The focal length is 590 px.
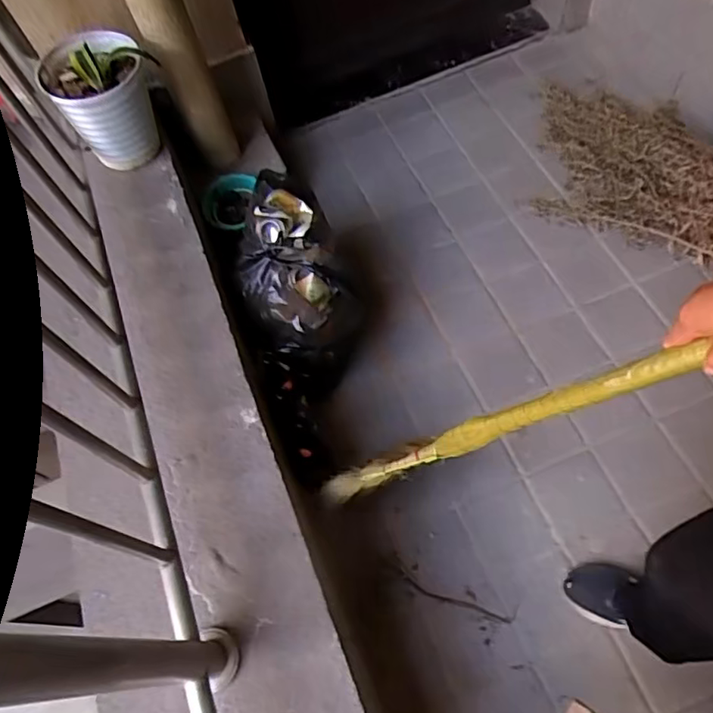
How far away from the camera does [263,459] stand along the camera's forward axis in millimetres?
1014

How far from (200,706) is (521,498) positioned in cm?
75.0

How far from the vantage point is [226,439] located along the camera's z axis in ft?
3.354

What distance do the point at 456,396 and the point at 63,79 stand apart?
1.067 meters

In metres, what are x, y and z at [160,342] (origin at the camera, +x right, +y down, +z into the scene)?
(-0.375, -0.027, 1.124)

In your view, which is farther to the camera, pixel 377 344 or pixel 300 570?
pixel 377 344

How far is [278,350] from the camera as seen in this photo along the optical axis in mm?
1258

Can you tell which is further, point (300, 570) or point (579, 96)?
point (579, 96)

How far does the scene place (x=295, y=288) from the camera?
123.4 centimetres

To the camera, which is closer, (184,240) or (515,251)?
(184,240)

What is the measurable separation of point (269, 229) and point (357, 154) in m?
0.624

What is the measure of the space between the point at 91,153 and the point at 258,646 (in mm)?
1088

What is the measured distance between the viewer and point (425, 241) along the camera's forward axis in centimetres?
160.5

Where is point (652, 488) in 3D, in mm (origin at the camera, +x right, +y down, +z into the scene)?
(629, 280, 1243)

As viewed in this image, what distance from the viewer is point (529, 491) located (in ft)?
4.100

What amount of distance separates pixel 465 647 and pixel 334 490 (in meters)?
0.423

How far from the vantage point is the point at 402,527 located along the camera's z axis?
1.232 meters

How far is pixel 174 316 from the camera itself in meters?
1.146

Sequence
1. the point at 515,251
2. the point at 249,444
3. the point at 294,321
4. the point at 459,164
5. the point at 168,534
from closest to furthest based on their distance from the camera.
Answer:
the point at 168,534 < the point at 249,444 < the point at 294,321 < the point at 515,251 < the point at 459,164

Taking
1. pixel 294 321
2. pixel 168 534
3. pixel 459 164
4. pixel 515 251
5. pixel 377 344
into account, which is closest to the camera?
pixel 168 534

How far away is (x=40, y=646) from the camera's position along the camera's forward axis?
1.577 feet

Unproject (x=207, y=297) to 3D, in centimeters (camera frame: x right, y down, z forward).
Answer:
(-29.8, -11.8, 116.7)

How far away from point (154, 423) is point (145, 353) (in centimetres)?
13.9
